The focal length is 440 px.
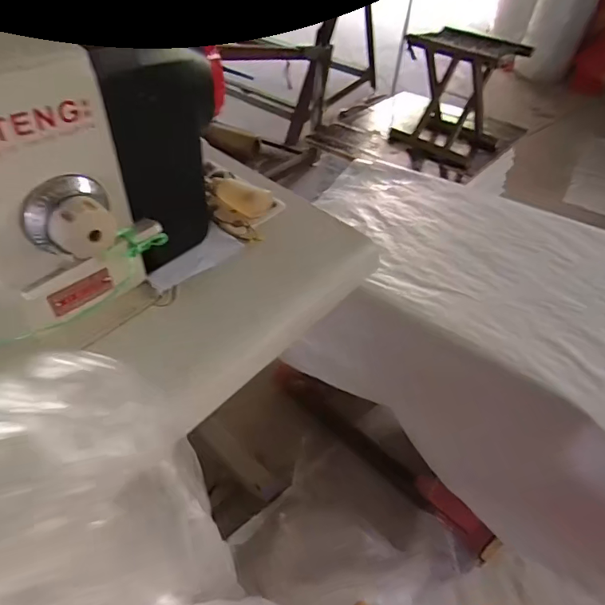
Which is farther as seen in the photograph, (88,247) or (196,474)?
(196,474)

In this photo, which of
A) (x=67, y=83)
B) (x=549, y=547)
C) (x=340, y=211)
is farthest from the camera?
(x=340, y=211)

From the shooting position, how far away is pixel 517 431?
594 millimetres

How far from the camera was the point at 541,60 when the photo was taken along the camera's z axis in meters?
2.125

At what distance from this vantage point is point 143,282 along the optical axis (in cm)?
43.5

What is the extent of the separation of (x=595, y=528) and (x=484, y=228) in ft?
1.639

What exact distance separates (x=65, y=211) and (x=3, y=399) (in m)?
0.162

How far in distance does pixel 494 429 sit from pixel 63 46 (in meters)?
0.638

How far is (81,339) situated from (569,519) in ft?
2.006

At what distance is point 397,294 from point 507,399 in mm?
211

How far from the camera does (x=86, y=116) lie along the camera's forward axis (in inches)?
12.16

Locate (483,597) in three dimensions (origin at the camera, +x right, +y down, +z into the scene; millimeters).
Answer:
(343, 560, 844)

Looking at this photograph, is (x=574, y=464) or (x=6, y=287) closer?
(x=6, y=287)

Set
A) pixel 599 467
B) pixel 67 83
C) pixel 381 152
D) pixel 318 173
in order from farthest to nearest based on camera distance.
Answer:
pixel 318 173 → pixel 381 152 → pixel 599 467 → pixel 67 83

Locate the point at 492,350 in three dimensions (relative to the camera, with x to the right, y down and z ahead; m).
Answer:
(0.264, 0.067, 0.618)

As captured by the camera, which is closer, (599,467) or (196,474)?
(196,474)

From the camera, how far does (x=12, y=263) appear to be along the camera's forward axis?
326mm

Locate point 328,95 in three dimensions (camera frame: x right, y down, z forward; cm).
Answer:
(12.5, -99.9, 214.3)

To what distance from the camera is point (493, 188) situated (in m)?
1.437

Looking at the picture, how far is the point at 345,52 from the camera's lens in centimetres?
209.8

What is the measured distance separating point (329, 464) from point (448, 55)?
1169 mm

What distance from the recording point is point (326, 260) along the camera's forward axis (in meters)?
0.465

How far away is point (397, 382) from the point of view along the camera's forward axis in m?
0.727
